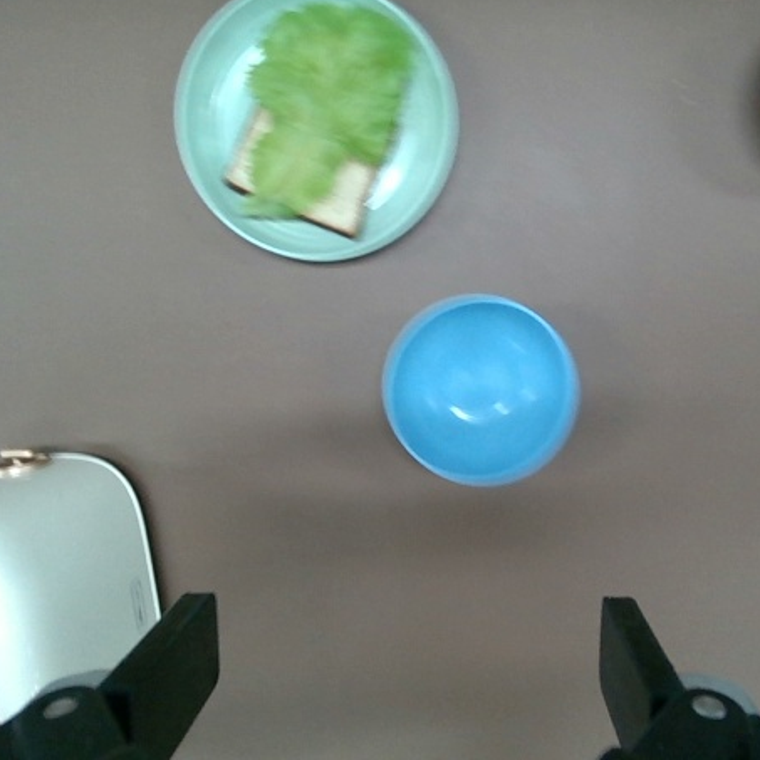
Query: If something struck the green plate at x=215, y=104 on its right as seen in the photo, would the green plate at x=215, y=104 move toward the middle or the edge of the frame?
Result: The edge
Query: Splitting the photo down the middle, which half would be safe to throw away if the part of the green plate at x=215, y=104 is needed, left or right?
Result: Right
